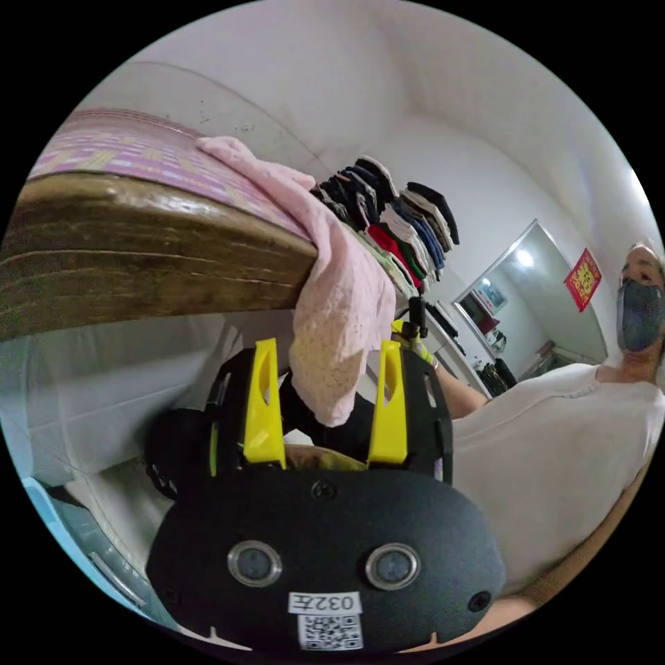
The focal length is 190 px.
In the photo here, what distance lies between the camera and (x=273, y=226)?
0.317 ft

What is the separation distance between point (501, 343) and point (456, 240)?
9.474 ft

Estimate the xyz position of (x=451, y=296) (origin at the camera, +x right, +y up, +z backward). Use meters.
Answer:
(1.010, 0.371, -1.493)

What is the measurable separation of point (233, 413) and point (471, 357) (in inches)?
71.96

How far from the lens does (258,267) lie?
104 mm

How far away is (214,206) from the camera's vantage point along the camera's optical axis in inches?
2.50

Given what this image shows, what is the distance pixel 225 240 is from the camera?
0.247ft

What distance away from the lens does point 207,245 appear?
0.071 m

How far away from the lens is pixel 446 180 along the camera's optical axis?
4.142 feet

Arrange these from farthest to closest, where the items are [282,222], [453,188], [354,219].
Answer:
[453,188] → [354,219] → [282,222]

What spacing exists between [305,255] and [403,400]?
0.355ft

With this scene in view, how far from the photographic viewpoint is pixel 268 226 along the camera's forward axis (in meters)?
0.093

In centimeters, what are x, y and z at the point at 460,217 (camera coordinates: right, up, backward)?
(109.8, 107.2, -130.6)

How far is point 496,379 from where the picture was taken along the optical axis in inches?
44.48

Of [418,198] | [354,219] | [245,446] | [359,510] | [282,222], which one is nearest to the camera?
[359,510]

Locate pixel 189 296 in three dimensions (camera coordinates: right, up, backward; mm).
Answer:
(-75, 22, -82)

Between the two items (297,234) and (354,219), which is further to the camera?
(354,219)

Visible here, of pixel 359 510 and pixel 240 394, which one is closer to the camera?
pixel 359 510

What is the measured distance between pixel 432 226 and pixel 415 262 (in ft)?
0.576

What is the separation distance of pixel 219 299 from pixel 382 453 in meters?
0.112

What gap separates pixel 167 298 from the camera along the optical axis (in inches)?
2.85

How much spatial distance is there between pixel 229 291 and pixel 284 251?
0.133ft

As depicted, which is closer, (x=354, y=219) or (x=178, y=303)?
(x=178, y=303)
